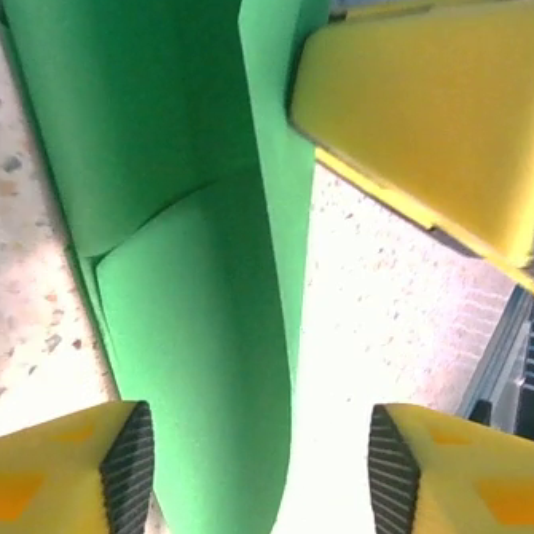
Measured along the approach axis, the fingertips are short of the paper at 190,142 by 4.2 cm.
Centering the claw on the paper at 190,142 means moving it 1.4 cm to the left and 3.0 cm up.
